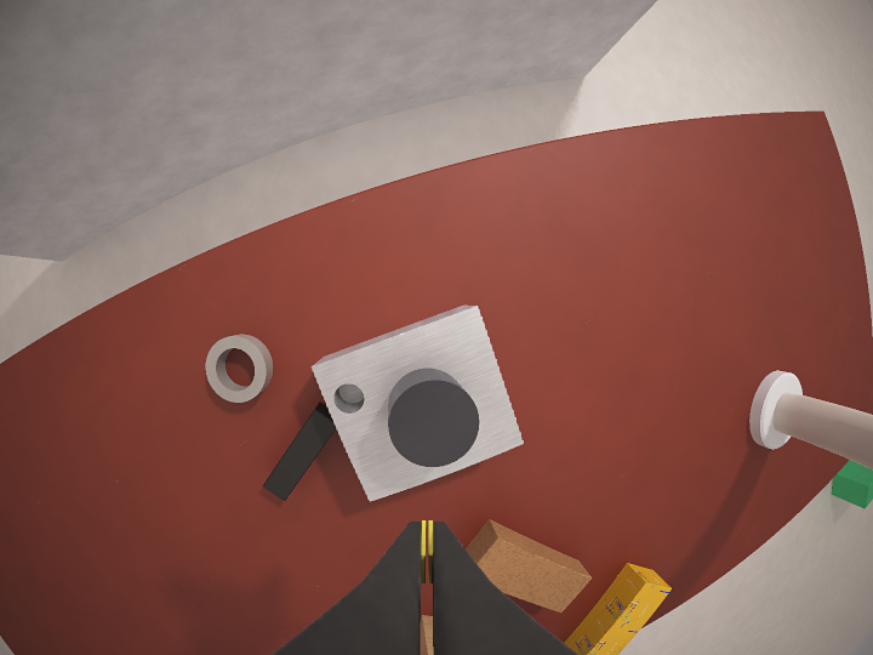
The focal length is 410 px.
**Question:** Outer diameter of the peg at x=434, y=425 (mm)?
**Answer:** 50

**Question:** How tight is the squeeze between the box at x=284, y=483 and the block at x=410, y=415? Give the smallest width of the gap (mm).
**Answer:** 4

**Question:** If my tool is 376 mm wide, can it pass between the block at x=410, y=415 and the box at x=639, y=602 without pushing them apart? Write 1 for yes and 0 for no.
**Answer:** 0

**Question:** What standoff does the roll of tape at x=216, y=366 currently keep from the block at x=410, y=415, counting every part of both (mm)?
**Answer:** 41

